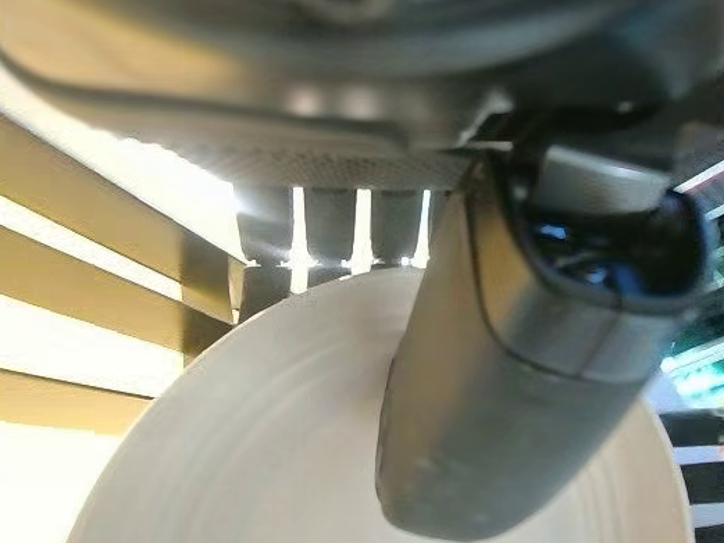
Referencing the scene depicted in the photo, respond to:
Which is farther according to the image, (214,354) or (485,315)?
(214,354)

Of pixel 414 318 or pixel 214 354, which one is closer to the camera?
pixel 414 318

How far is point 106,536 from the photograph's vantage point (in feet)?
0.369

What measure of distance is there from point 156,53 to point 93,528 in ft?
0.396

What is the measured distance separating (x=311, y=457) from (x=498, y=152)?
12.6 cm

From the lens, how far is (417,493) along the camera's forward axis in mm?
73

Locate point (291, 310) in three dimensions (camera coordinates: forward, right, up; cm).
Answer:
(10.2, -1.7, -1.0)

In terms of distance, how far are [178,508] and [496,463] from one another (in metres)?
0.116

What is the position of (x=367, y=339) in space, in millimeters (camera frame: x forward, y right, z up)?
(104, 1, -17)

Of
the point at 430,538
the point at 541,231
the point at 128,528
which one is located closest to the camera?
the point at 541,231

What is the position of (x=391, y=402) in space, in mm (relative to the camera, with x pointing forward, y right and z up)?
(78, 6, -25)

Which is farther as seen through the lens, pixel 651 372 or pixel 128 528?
pixel 128 528

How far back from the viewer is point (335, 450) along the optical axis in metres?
0.140

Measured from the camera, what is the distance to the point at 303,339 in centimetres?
10.9

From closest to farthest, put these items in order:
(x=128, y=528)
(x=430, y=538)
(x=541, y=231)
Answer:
(x=541, y=231), (x=430, y=538), (x=128, y=528)

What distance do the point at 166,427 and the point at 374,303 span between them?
0.297 feet

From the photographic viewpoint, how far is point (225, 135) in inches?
2.33

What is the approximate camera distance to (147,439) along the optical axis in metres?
0.136

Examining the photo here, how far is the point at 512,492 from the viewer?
0.065 metres

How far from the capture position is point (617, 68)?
1.76 inches

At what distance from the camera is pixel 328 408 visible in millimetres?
136

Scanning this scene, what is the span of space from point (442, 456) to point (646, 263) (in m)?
0.040

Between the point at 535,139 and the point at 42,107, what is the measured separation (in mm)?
310
